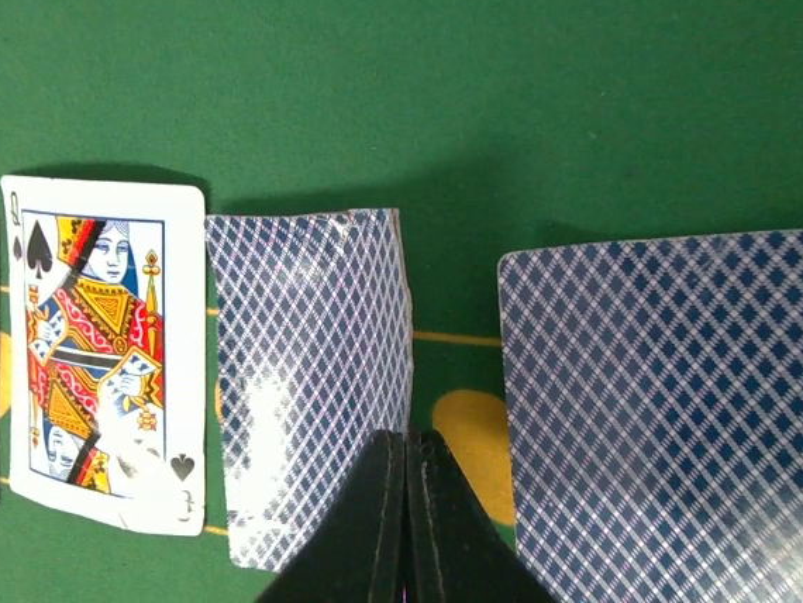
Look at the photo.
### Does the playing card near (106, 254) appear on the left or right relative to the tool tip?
left

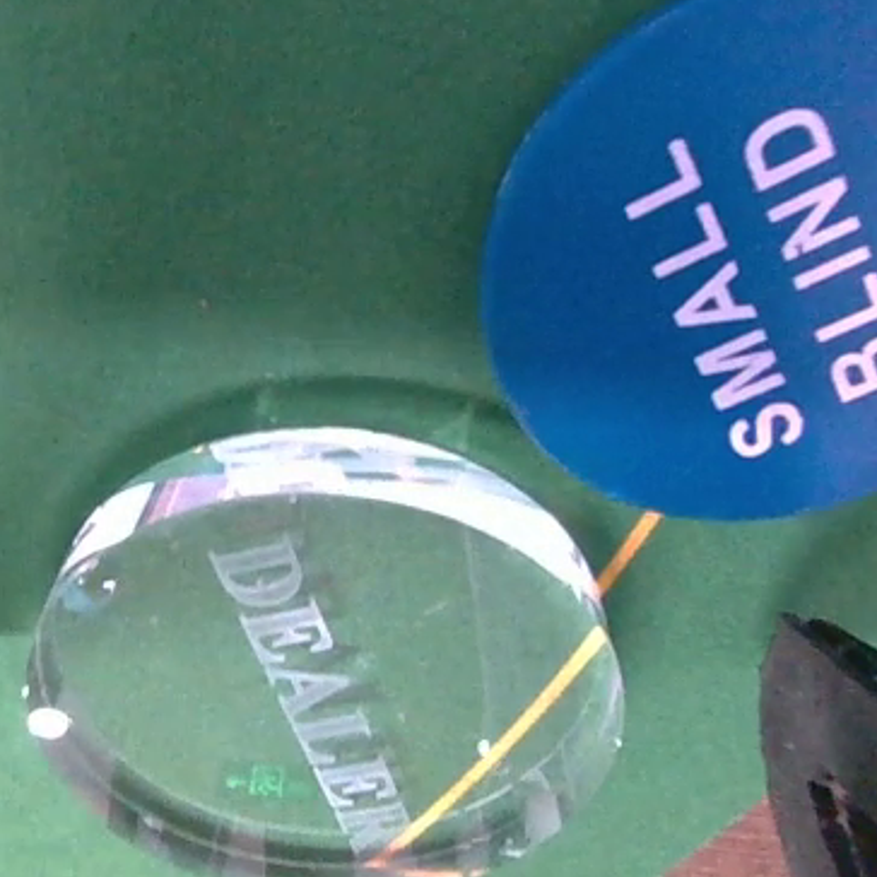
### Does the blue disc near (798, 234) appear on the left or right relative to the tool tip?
right

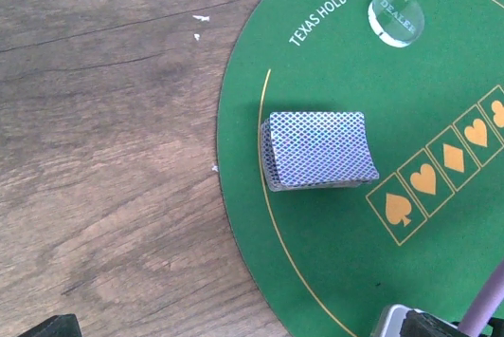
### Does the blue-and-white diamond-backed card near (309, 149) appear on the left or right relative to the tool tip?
right

